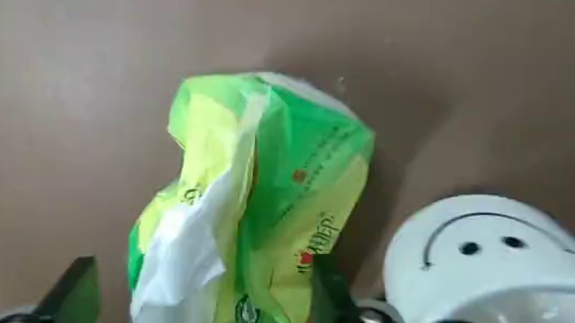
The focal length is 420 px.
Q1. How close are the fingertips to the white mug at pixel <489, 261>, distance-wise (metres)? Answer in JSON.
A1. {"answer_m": 0.098}

